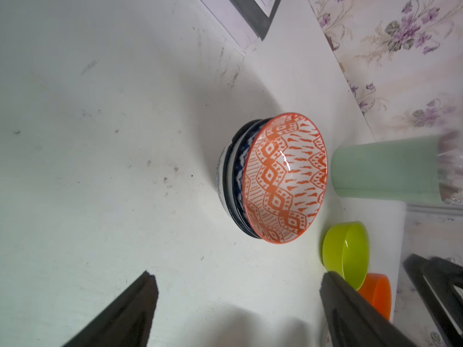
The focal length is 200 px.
Prompt: How much space is there between your fingertips and the orange-white diamond bowl seen at (x=285, y=177)? (Unit: cm) Reply in plain English.
Response: Around 15.8 centimetres, I'd say.

